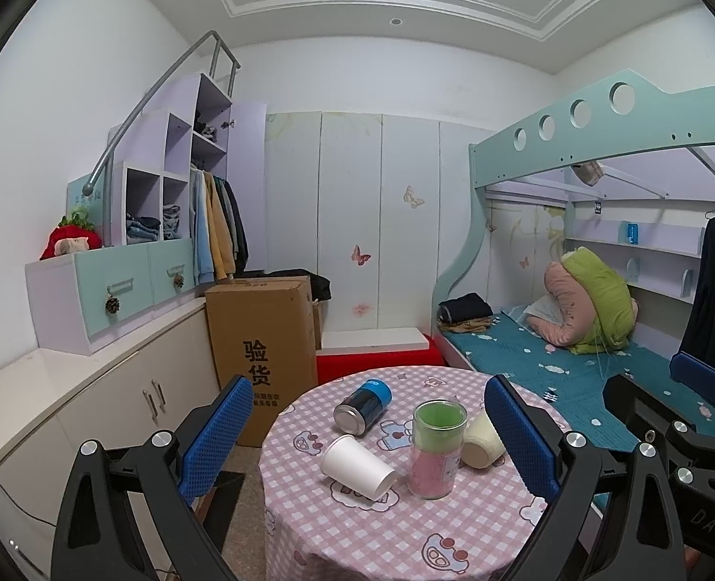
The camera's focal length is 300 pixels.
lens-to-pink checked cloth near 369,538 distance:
26 cm.
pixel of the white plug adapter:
Not in this picture.
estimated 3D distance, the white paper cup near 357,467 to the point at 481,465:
18 cm.
